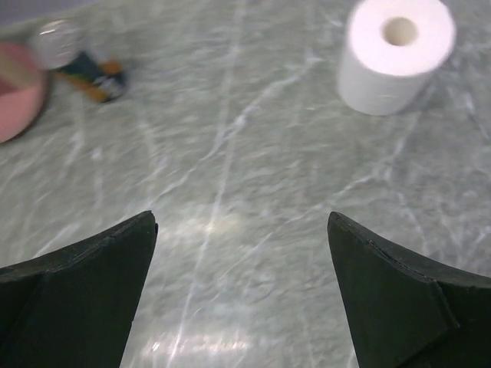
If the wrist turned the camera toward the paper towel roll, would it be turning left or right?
right
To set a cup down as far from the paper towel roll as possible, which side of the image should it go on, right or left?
left
